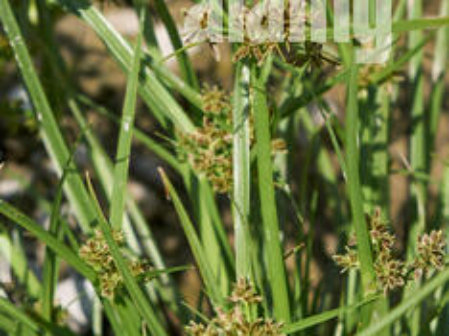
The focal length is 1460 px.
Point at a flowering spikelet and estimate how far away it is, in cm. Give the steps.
Position in the image: (388, 256)
Edge pixels: (332, 256), (442, 258)
Apparent span = √((442 - 332)² + (258 - 256)²) = 110 px
Real span ≈ 2.6 cm
Distance = focal length · real span / apparent span = 1460 · 2.6 / 110 = 34.5 cm
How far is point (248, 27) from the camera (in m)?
0.34
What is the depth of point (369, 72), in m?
0.41
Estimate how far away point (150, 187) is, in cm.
53.4
